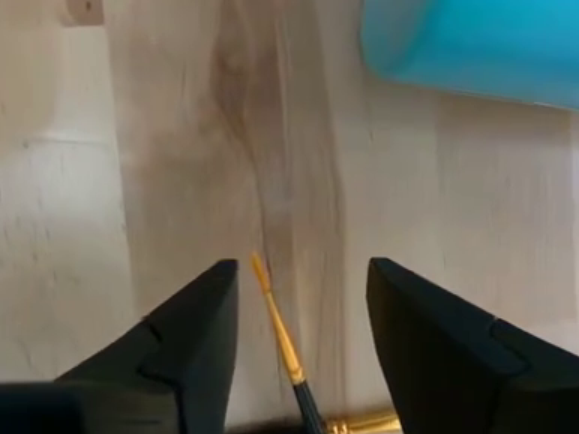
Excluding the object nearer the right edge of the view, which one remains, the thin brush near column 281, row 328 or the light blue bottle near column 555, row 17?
the thin brush
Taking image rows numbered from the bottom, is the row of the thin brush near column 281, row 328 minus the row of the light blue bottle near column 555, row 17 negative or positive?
negative
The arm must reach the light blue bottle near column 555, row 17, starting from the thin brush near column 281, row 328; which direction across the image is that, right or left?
right
